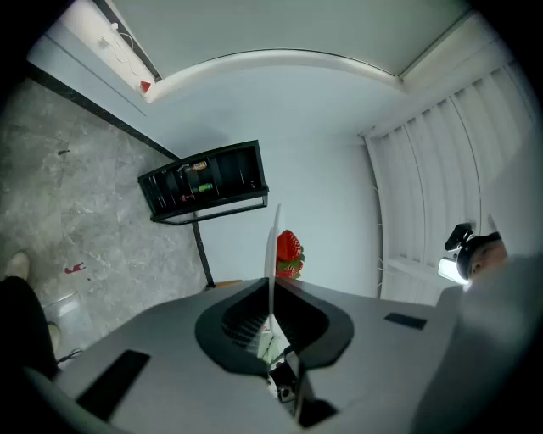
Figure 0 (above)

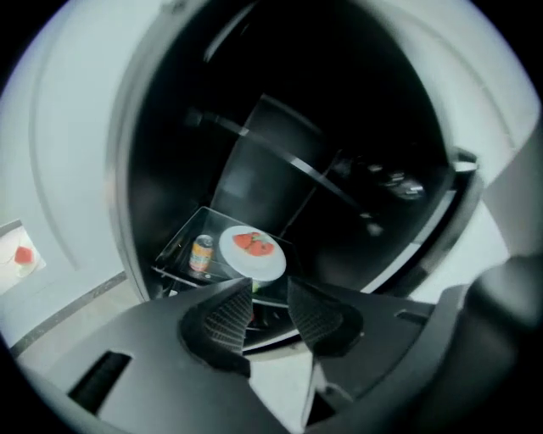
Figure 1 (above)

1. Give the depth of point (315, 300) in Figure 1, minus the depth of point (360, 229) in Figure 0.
-1.39 m.
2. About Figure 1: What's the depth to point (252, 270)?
0.23 m.
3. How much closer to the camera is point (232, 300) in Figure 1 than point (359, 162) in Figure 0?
1.41 m.
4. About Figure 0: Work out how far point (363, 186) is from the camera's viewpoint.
1.47 m.
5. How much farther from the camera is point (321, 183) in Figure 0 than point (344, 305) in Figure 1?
1.49 m.
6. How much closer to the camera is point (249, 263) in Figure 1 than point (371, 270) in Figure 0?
1.15 m.
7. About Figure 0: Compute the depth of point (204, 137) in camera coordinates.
1.12 m.
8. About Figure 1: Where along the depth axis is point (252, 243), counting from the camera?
0.28 m.
